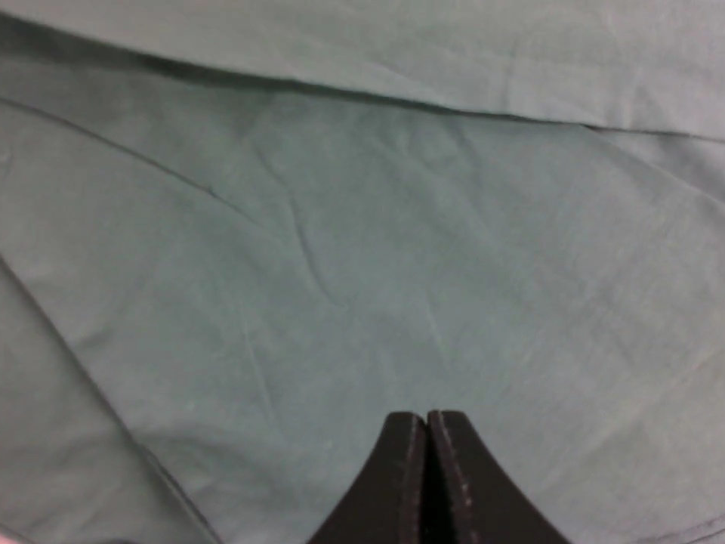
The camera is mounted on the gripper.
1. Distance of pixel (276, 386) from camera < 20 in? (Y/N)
Y
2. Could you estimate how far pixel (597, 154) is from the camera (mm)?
256 mm
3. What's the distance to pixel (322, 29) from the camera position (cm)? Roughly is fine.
28 cm
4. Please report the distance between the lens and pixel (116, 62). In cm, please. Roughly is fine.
30 cm
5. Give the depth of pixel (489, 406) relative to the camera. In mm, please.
233 mm
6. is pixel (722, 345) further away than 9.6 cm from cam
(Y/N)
Y
